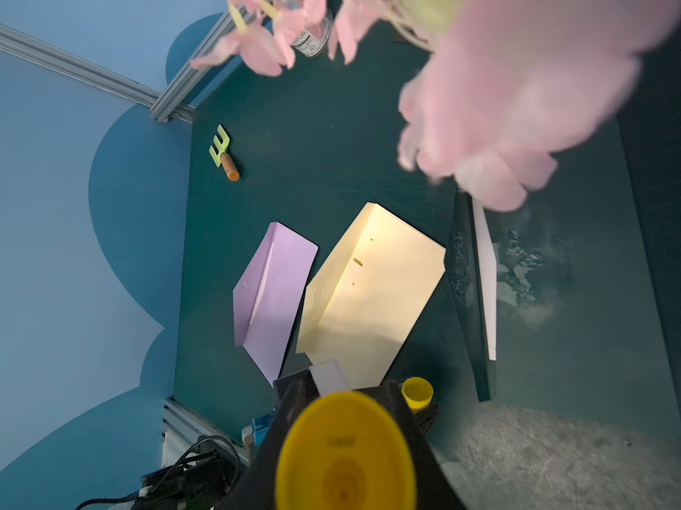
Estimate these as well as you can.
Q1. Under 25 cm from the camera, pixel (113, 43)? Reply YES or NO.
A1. NO.

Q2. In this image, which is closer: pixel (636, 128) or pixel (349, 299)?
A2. Pixel (636, 128).

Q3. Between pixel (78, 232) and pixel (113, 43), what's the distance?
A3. 39.3 cm.

